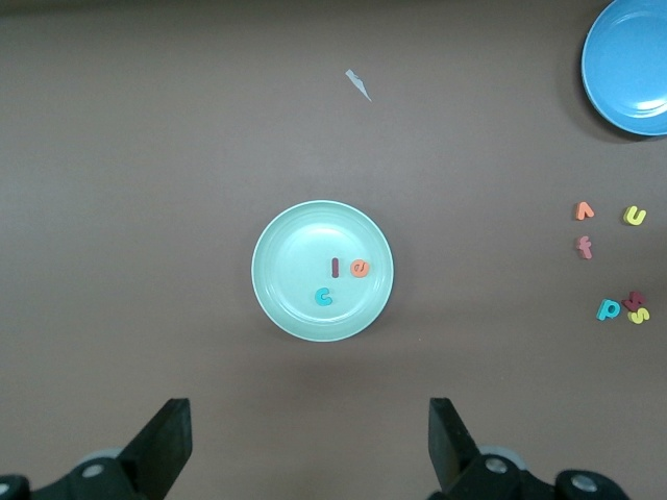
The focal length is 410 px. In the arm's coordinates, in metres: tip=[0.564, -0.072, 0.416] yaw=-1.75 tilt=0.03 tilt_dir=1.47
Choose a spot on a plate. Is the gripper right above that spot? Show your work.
Plate: pixel (323, 265)
Spot straight below the gripper: (339, 272)
Gap right in the image ≈ -0.022 m
Gap up in the image ≈ 0.010 m
Image right, in the arm's axes = (cos(yaw), sin(yaw)) = (cos(-1.75), sin(-1.75)) = (-0.178, -0.984)
Image up, in the arm's axes = (-sin(yaw), cos(yaw)) = (0.984, -0.178)
Move = gap right × image right + gap up × image up = -0.022 × (-0.178, -0.984) + 0.010 × (0.984, -0.178) = (0.014, 0.020) m
Goal = tip + move = (0.564, -0.072) + (0.014, 0.020) = (0.578, -0.052) m
Distance to move = √(0.014² + 0.020²) = 0.024 m
Lined up (within 0.02 m)? 0.024 ≥ 0.02, so no
